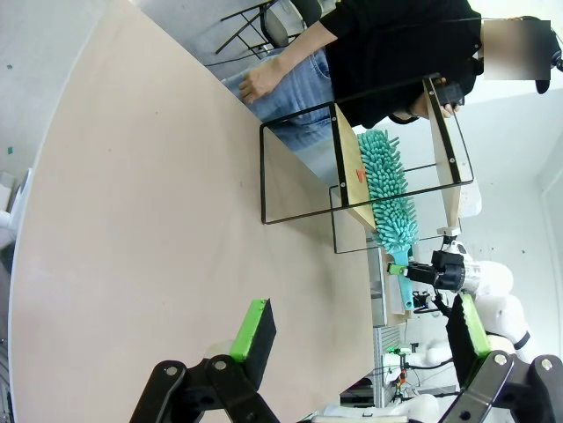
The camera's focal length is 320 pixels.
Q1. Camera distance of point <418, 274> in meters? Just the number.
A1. 0.646

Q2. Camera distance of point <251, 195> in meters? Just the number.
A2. 0.552

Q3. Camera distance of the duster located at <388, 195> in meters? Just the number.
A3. 0.656

